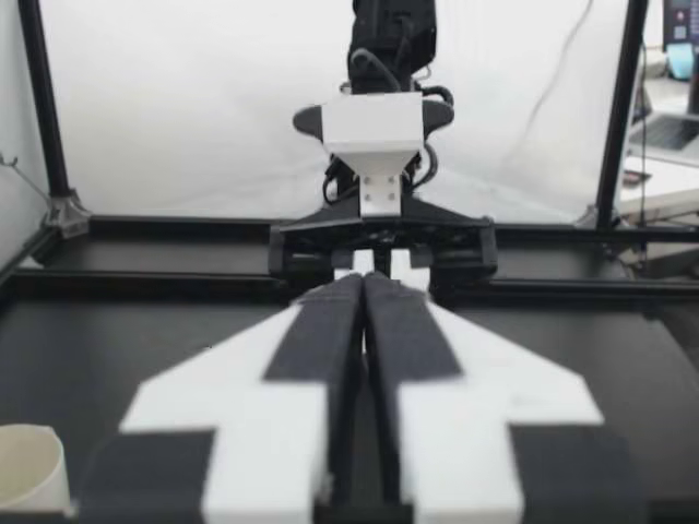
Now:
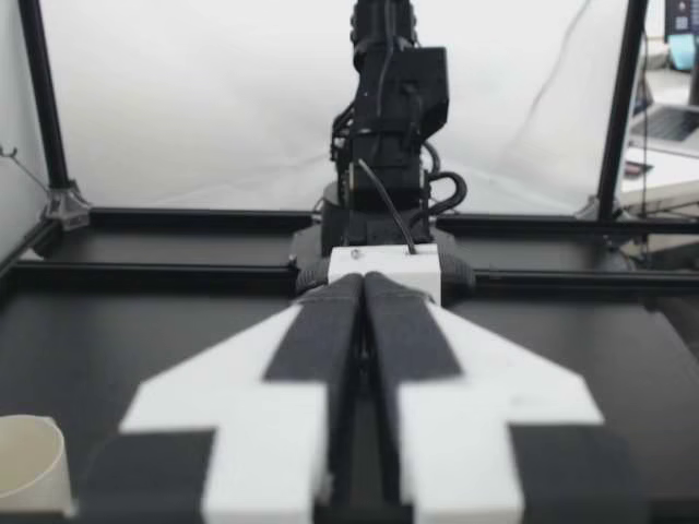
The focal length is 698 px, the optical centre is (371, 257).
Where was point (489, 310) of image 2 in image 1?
[489, 318]
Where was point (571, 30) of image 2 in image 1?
[570, 39]
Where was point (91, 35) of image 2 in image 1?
[91, 44]
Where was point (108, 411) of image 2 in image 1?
[107, 419]
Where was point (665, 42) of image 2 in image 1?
[664, 51]
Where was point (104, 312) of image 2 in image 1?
[103, 320]
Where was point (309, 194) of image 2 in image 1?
[308, 203]
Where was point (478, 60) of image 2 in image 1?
[477, 69]
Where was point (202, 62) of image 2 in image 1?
[202, 71]
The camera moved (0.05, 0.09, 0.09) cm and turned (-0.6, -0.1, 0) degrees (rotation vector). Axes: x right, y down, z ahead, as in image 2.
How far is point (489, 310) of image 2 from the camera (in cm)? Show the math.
Same point in image 1: (489, 318)
Lens distortion: small
Without the rotation = (489, 318) rotated by (0.6, 0.1, 0) degrees = (490, 311)
Shift in x = 490 − 489 = 1 px, too small to triangulate
Depth by eye ≈ 68.4 cm
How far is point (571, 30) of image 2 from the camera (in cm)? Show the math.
Same point in image 1: (570, 39)
Lens distortion: small
Without the rotation = (570, 39) rotated by (0.6, 0.1, 0) degrees = (572, 31)
Shift in x = 572 − 571 = 1 px, too small to triangulate
Depth by eye ≈ 81.5 cm
